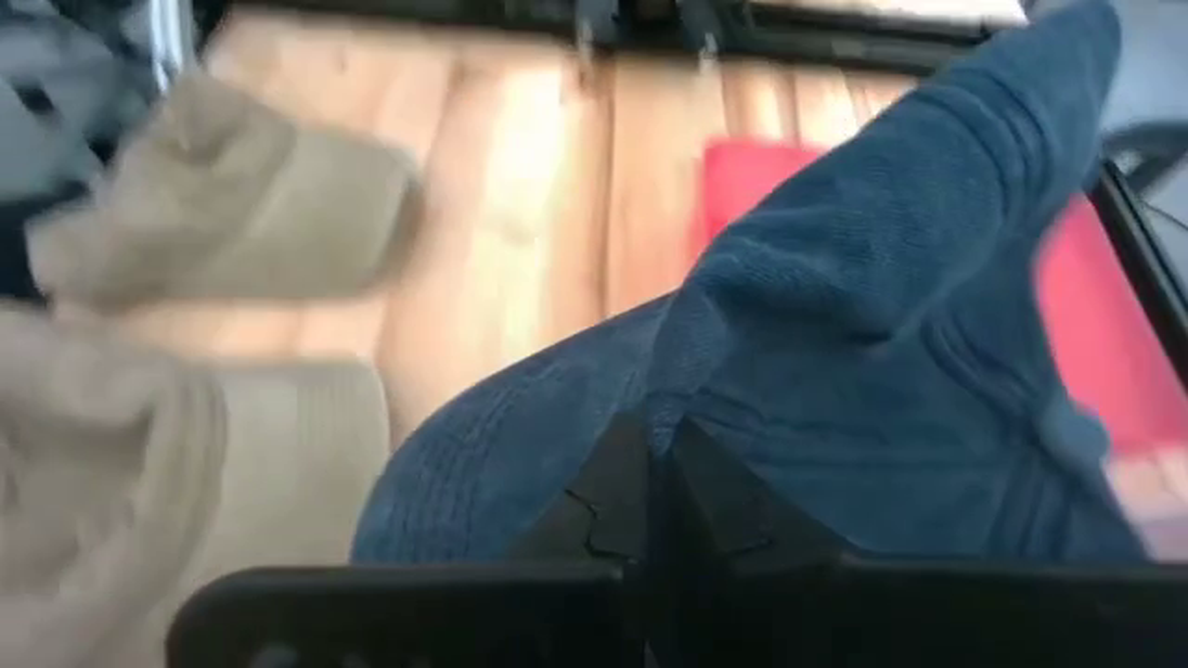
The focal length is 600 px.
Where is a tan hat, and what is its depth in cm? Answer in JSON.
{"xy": [249, 205], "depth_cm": 35.6}
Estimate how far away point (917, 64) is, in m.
0.53
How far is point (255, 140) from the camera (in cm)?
37.0
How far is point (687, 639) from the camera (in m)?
0.08
